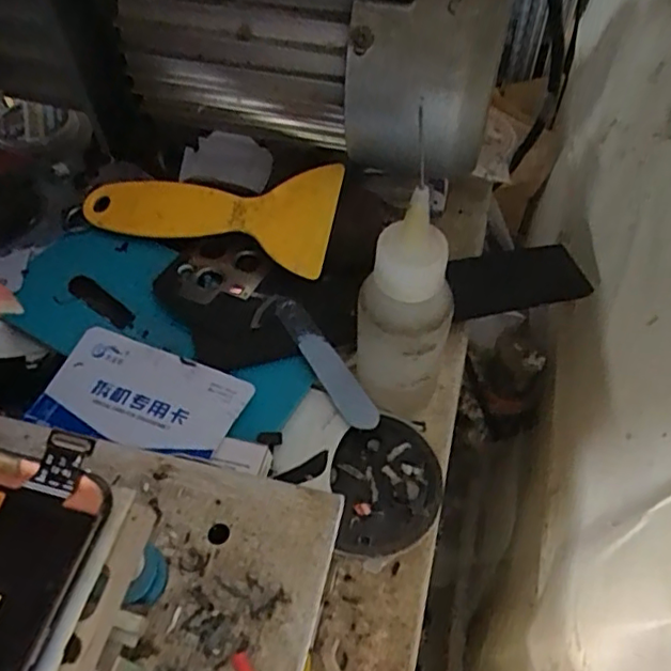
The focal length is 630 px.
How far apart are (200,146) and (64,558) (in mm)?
272

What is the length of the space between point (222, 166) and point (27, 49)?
105mm

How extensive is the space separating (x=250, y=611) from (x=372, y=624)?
3.32 inches

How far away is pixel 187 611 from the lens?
0.16 metres

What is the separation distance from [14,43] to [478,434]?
12.81 inches

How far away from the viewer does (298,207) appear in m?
0.29

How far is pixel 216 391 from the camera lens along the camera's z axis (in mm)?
258

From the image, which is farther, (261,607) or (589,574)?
(589,574)

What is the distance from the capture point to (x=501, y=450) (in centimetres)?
37.8

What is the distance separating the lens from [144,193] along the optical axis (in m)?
0.32

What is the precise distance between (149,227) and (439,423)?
170 millimetres

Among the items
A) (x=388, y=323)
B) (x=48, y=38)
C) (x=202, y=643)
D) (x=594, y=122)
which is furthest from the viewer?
(x=594, y=122)

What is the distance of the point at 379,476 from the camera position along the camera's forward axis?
0.826ft

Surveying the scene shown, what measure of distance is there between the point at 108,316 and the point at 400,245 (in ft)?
0.50

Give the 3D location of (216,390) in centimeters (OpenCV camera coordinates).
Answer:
(-4.9, 2.3, 25.8)

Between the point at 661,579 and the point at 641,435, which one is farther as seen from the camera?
the point at 641,435

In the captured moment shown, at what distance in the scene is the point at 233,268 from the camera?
11.88 inches

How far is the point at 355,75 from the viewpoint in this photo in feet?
0.82

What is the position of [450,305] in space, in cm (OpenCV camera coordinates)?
(4.1, -1.1, 22.5)

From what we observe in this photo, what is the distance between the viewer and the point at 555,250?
32.3 centimetres

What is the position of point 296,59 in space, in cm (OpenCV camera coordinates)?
(-1.7, -11.7, 26.8)

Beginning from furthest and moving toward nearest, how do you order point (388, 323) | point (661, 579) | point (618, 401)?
1. point (618, 401)
2. point (388, 323)
3. point (661, 579)

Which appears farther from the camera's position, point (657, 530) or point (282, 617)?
point (657, 530)
